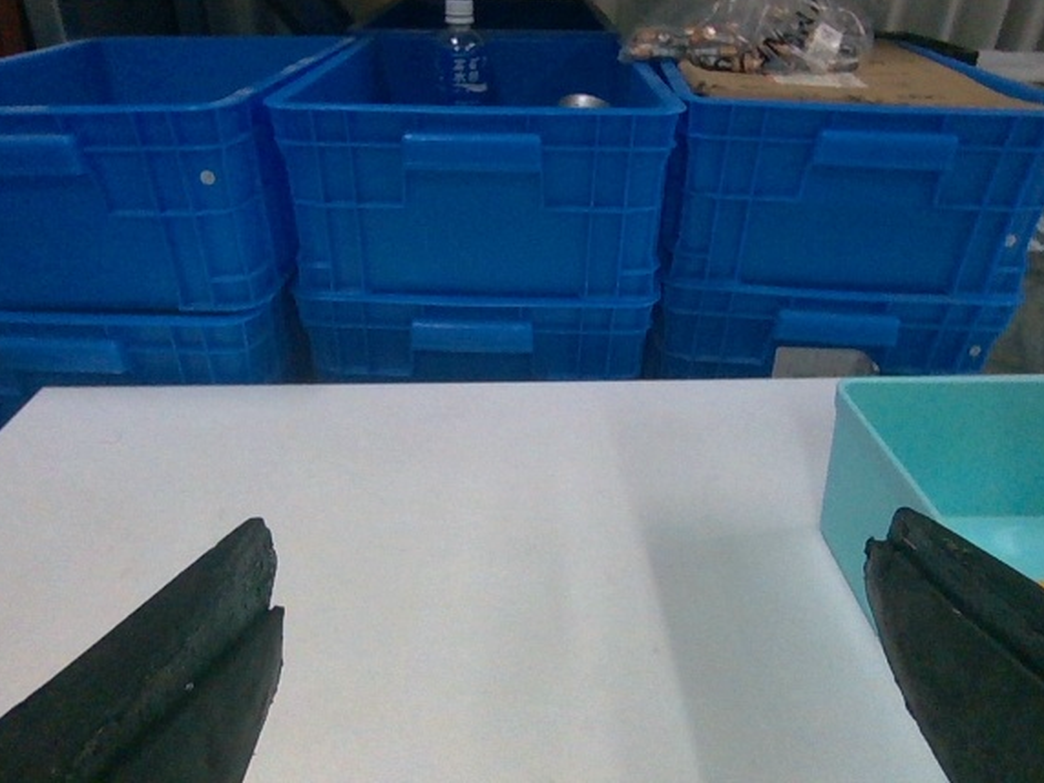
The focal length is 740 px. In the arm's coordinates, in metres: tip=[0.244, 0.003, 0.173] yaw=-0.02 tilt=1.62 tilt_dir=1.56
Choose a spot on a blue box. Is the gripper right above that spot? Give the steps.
Blue box: pixel (911, 437)
Where the gripper would land: below the picture
Gap right in the picture ~ 0.225 m
Gap up in the picture ~ 0.286 m
Picture right, in the arm's axes = (cos(yaw), sin(yaw)) = (cos(-0.02), sin(-0.02)) = (1.000, -0.020)
Picture up, in the arm's axes = (-sin(yaw), cos(yaw)) = (0.020, 1.000)
Move = gap right * picture right + gap up * picture up = 0.225 * (1.000, -0.020) + 0.286 * (0.020, 1.000) = (0.231, 0.281) m
New position = tip + move = (0.244, 0.003) + (0.231, 0.281) = (0.475, 0.284) m
Length of the move = sqrt(0.231**2 + 0.281**2) = 0.364 m
Lined up (within 0.02 m)? 0.364 >= 0.02, so no
